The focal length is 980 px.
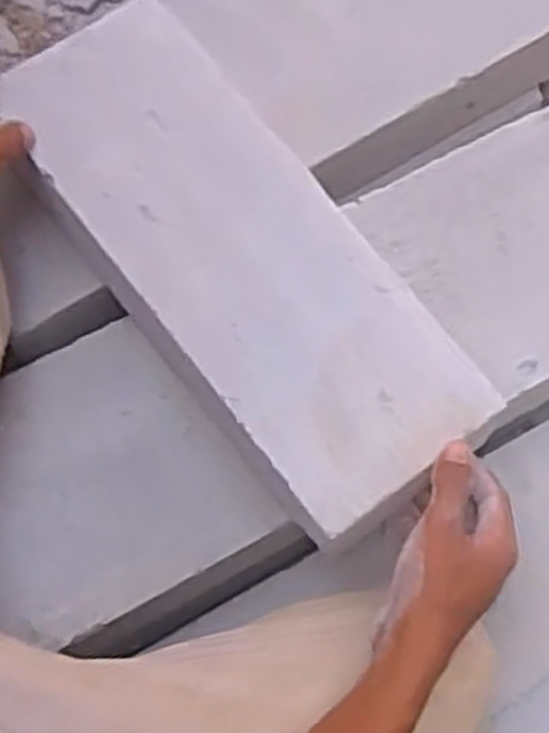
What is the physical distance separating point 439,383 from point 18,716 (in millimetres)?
328

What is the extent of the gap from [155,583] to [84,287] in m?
0.231

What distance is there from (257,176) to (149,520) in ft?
0.818

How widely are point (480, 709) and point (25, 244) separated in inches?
18.98

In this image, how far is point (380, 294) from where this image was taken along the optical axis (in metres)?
0.671

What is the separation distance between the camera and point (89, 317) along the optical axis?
75.0 cm

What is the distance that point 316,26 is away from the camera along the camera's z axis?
0.856 meters

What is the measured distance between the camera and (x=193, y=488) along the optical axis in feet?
2.276

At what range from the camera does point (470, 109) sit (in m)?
0.875

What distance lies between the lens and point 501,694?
0.704 m

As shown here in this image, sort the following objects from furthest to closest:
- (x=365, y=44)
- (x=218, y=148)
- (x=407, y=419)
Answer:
(x=365, y=44) → (x=218, y=148) → (x=407, y=419)

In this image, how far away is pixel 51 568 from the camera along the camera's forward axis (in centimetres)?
67.1

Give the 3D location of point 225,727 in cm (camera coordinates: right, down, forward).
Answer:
(-2.8, 20.1, 52.5)

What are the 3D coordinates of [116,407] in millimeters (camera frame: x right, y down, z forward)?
(-114, 32, 719)

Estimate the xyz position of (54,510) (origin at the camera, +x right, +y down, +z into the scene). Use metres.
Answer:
(-0.154, 0.102, 0.686)

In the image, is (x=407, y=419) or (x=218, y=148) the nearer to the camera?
(x=407, y=419)

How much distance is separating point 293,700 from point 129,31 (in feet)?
1.610

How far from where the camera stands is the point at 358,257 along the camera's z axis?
67.9cm

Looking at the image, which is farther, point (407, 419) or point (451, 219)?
point (451, 219)

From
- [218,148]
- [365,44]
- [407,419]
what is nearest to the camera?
[407,419]

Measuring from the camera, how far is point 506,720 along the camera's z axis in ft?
2.231

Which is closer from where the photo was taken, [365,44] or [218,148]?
[218,148]

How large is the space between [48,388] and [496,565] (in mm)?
346
